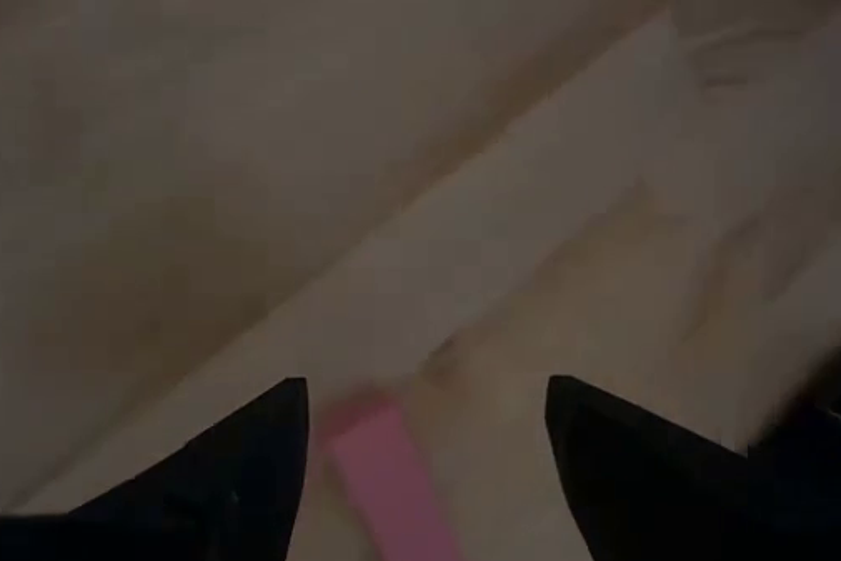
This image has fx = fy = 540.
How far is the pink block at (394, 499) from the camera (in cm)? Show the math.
True size ~ 3.0 cm
Edge pixels: (359, 515), (432, 482)
Size in the image = sqrt((432 - 359)**2 + (515 - 482)**2) = 80 px
Distance = focal length * true size / size in the image = 540 * 3.0 / 80 = 20.2 cm
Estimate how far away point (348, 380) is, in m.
0.185
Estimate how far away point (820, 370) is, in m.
0.281
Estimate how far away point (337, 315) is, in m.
0.178
